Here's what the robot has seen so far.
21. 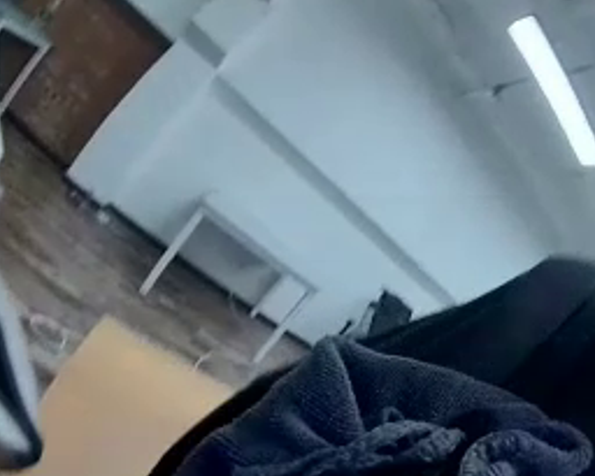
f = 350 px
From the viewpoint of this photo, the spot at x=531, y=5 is 6.9 feet away.
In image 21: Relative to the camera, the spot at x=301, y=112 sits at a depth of 10.5 feet.
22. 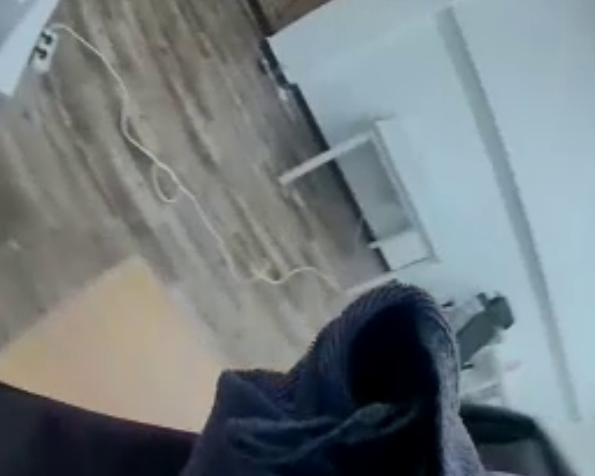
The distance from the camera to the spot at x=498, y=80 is 7.9 feet.
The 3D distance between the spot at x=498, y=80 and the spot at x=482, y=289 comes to 6.4 feet.
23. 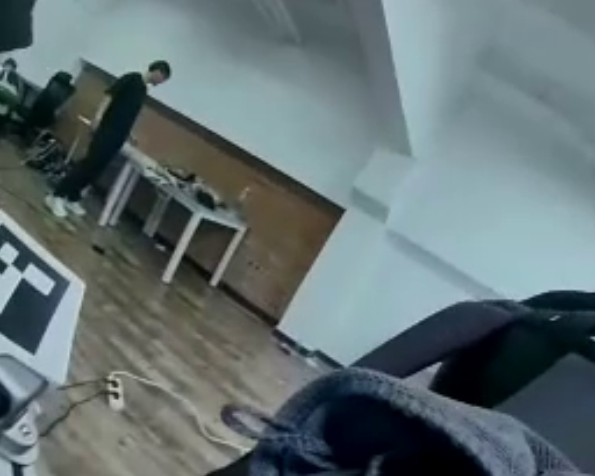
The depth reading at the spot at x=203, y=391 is 6.7 feet.
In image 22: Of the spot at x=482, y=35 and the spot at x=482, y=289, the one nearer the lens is the spot at x=482, y=35.
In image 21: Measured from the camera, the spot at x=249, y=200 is 11.0 feet away.
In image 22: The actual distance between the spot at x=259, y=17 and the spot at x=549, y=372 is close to 15.4 feet.
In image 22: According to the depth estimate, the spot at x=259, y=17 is 10.1 feet from the camera.
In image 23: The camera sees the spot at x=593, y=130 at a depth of 7.9 feet.
